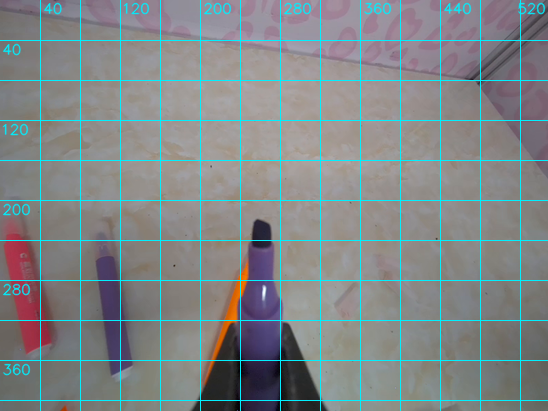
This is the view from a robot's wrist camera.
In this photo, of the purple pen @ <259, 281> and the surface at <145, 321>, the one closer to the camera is the purple pen @ <259, 281>.
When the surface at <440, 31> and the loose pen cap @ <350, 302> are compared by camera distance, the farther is the surface at <440, 31>.
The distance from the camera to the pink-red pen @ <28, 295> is 178 mm.
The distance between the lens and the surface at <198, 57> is 377 mm.
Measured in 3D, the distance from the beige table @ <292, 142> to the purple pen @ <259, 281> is 309 mm.
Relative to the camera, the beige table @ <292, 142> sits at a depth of 355 mm.
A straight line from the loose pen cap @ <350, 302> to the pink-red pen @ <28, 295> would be 310 mm long.
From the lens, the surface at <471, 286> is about 335 mm away.
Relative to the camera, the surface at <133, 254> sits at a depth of 226 mm.
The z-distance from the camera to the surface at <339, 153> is 374 mm.
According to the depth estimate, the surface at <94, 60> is 314 mm from the camera.
